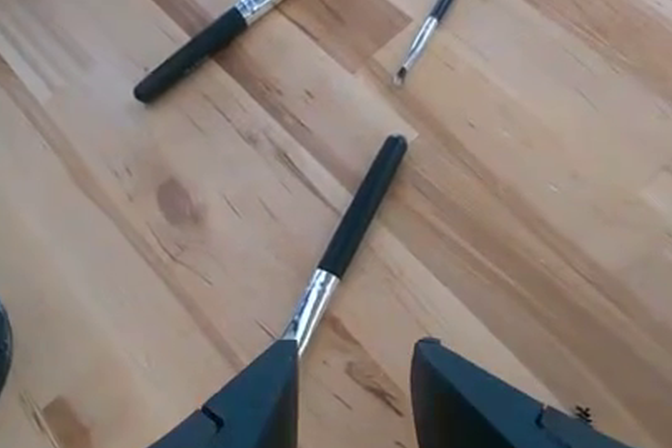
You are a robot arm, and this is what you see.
Cropping slivers off the image's lower edge, which object is lost sooner, the black handle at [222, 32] or the silver metal ferrule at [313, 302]? The silver metal ferrule.
Is it true that the black handle is anywhere but the left half of the image? No.
